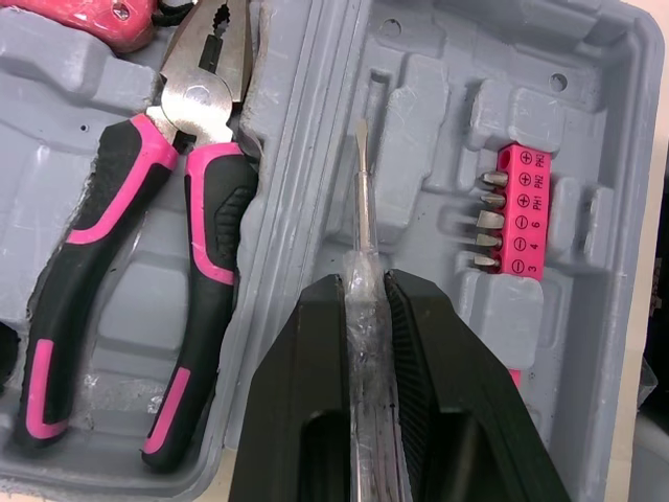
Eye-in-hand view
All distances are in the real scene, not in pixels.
Compute the norm of the vector from the point at 546,185 to the point at 135,215. Reply in plain English.
Between the point at 546,185 and the point at 135,215, the distance is 0.139 m.
Distance of the slim screwdriver at 363,209 from camera < 0.06 m?
no
